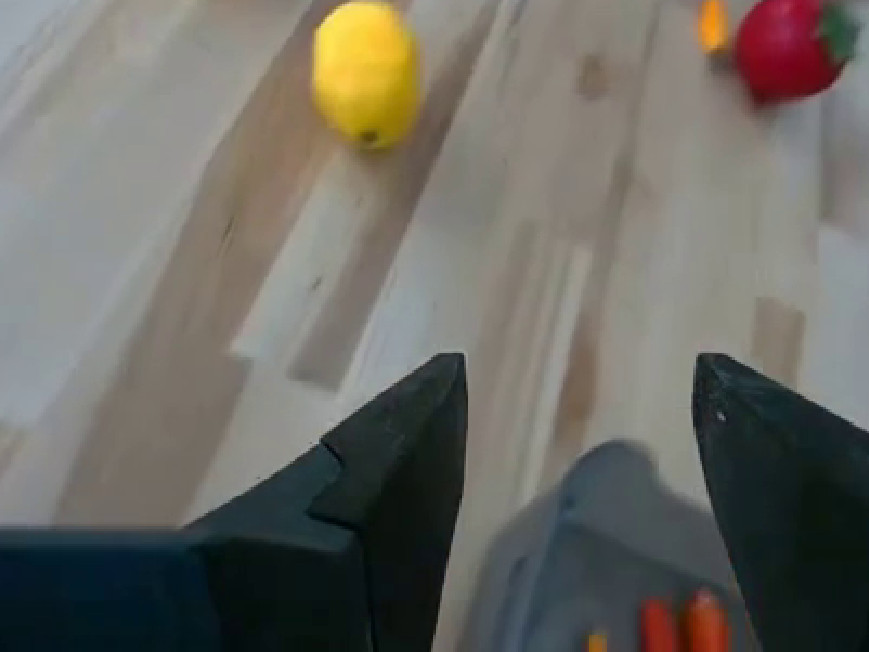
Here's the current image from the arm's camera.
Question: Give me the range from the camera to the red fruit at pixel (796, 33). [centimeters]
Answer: 39.8 centimeters

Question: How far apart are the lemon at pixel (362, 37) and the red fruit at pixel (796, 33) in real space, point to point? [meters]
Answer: 0.249 meters

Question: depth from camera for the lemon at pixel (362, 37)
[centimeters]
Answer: 29.3 centimeters

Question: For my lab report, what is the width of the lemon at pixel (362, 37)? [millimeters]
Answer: 44 millimeters

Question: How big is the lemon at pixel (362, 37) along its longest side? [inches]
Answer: 2.5 inches

